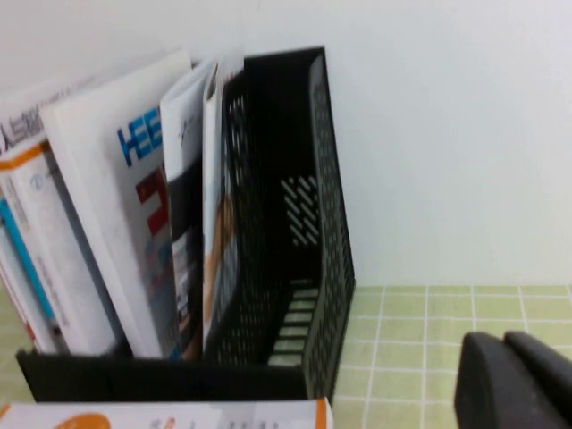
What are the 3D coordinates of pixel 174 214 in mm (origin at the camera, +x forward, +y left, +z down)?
(402, 78, -5)

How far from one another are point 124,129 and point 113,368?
7.60 inches

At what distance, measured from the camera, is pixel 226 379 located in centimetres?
38.4

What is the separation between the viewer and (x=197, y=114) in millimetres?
414

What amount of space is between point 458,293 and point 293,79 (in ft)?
0.902

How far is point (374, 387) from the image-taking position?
18.27 inches

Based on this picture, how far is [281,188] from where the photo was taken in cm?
56.5

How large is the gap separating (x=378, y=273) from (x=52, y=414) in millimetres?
351

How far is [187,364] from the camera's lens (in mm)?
392

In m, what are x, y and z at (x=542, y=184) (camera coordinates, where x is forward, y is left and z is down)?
(0.512, -0.248, -0.034)

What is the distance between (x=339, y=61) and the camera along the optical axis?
508 millimetres

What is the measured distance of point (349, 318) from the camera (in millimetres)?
550

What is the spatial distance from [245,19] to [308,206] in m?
0.194

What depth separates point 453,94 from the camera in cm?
49.7

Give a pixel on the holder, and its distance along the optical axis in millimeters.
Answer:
[322, 223], 492 millimeters
